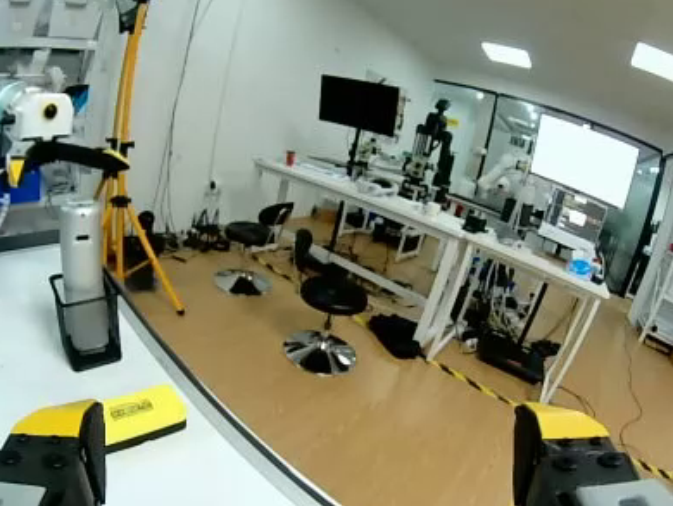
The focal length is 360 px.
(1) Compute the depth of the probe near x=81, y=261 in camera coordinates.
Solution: Approx. 13.3 inches
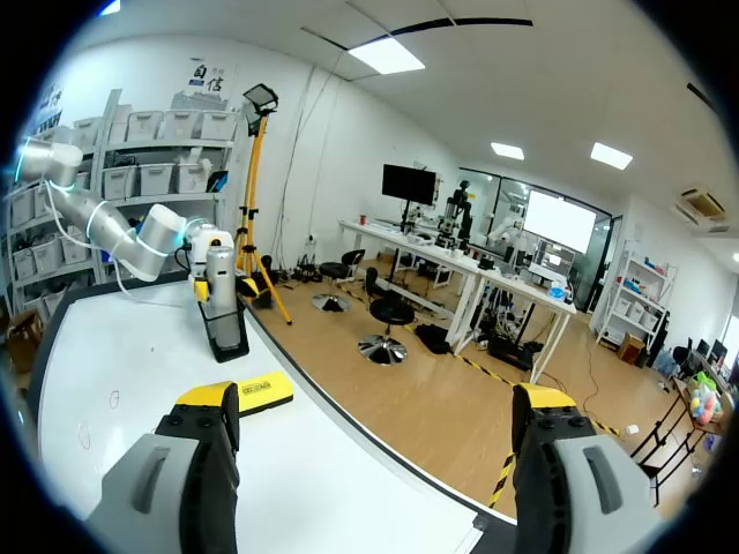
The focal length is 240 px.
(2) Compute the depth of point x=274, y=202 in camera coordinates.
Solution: Approx. 96.5 inches
